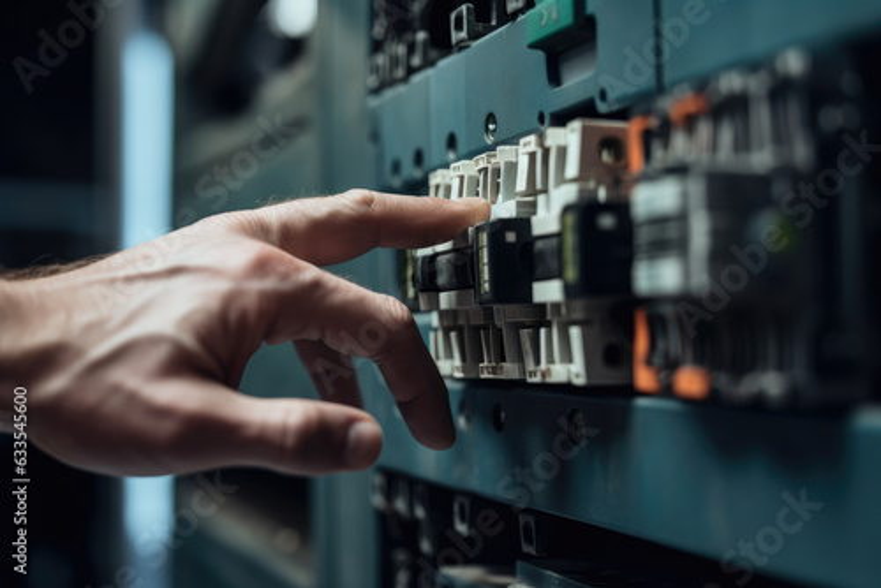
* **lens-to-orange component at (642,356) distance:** 489 mm.
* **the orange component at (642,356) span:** 29 mm.
